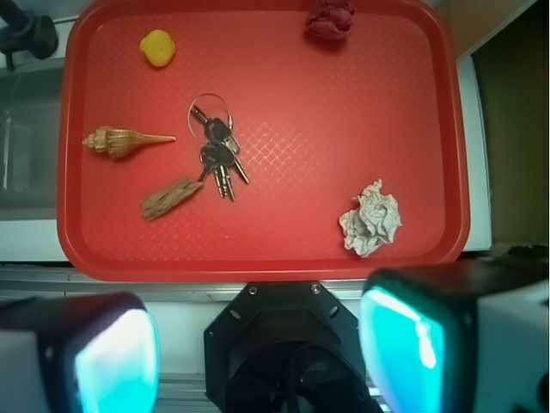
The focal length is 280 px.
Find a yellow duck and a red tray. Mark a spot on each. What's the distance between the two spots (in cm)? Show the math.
Yellow duck: pixel (157, 46), depth ≈ 27.0 cm
Red tray: pixel (276, 249), depth ≈ 28.0 cm
Difference in the image plane ≈ 23.2 cm
Depth difference = 28.0 - 27.0 = 1.0 cm
Distance = √(difference in the image plane² + depth difference²) = √(23.2² + 1.0²) = 23.2 cm
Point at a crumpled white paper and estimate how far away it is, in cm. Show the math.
Position in the image: (371, 218)
Edges: (344, 242), (397, 201)
Apparent span = √((397 - 344)² + (242 - 201)²) = 67 px
Real span ≈ 6.6 cm
Distance from the camera = focal length · real span / apparent span = 280 · 6.6 / 67 = 27.6 cm
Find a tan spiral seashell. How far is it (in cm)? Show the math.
Position in the image: (120, 142)
Edges: (127, 154), (130, 130)
Apparent span = √((130 - 127)² + (154 - 130)²) = 24 px
Real span ≈ 2.4 cm
Distance from the camera = focal length · real span / apparent span = 280 · 2.4 / 24 = 28.0 cm
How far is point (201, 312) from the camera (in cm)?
27.6
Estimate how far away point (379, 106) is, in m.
0.289
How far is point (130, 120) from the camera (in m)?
0.283
